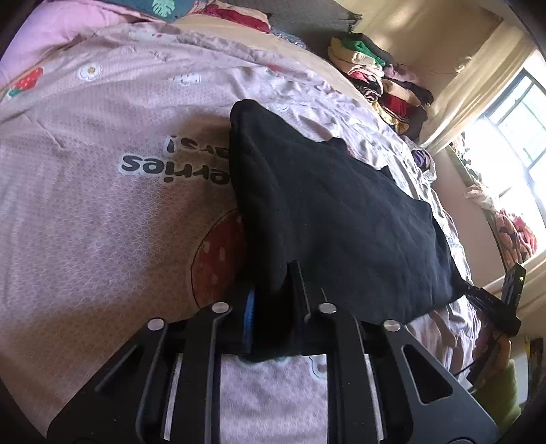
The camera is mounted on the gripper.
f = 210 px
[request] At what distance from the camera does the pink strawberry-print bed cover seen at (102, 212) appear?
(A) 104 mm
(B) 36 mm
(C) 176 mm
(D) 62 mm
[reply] (A)
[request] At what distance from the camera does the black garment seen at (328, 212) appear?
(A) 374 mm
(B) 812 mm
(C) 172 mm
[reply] (C)
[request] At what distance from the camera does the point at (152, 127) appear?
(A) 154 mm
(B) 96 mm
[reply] (A)
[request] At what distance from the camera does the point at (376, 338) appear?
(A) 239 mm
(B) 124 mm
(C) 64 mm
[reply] (C)
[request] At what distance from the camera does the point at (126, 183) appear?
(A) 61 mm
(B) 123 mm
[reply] (B)
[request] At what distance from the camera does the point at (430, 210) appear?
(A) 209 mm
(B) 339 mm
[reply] (B)
